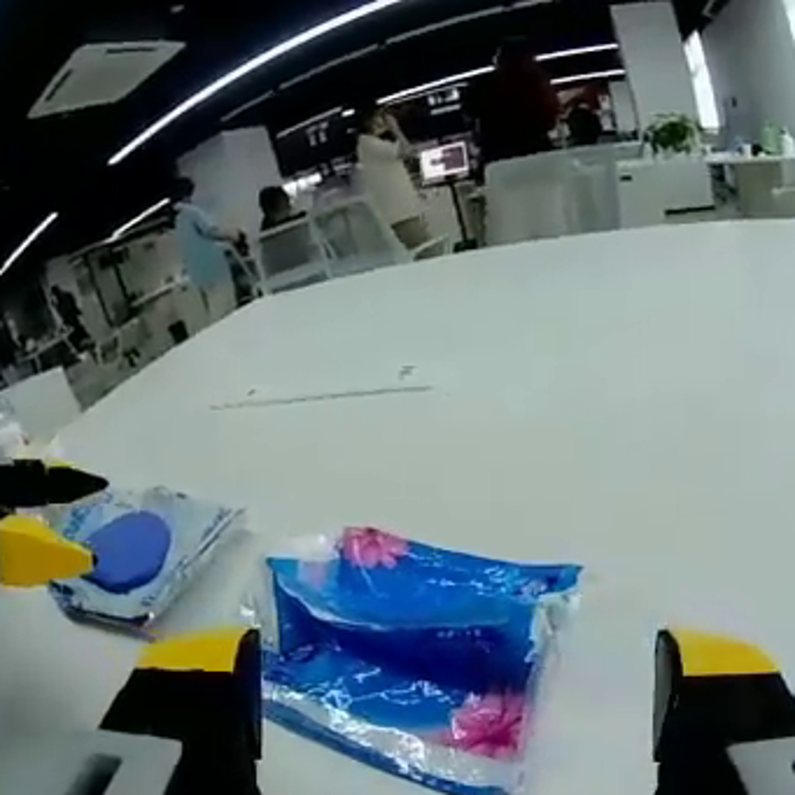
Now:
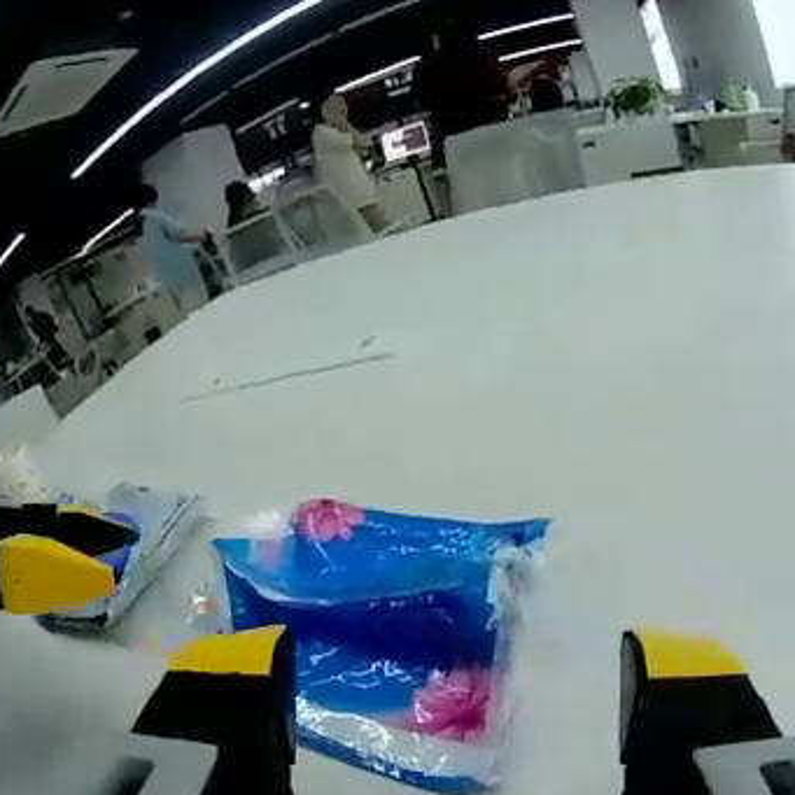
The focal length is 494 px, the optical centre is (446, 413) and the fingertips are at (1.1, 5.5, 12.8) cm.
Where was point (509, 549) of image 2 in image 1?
[548, 592]
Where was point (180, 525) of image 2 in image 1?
[222, 537]
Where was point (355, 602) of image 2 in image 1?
[406, 630]
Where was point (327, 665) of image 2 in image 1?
[371, 683]
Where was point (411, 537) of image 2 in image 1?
[451, 571]
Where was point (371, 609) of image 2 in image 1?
[421, 637]
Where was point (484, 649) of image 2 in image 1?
[517, 677]
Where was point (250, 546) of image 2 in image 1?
[298, 566]
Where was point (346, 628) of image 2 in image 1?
[394, 652]
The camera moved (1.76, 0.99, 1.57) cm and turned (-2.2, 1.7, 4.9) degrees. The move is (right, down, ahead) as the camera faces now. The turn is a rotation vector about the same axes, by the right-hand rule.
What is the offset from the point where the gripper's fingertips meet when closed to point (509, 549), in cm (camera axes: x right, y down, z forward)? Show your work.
In image 1: (548, 592)
Lens distortion: too large to triangulate
Depth by eye ~ 18.1 cm
Right of the camera = (x - centre x) * depth / focal length = (509 - 446) * 18.1 / 494 = 2.3 cm
Down from the camera = (y - centre y) * depth / focal length = (549 - 413) * 18.1 / 494 = 5.0 cm
Offset = (right, down, depth) - fingertips = (2.3, 5.0, 18.1) - (1.1, 5.5, 12.8) = (1.2, -0.5, 5.3) cm
Would the fingertips close on that exact spot? no
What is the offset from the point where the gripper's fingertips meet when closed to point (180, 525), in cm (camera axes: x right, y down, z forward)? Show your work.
In image 1: (222, 537)
Lens distortion: too large to triangulate
Depth by eye ~ 26.8 cm
Right of the camera ~ -16.5 cm
Down from the camera ~ 7.0 cm
Offset = (right, down, depth) - fingertips = (-16.5, 7.0, 26.8) - (1.1, 5.5, 12.8) = (-17.6, 1.5, 14.0) cm
Would the fingertips close on that exact spot? no
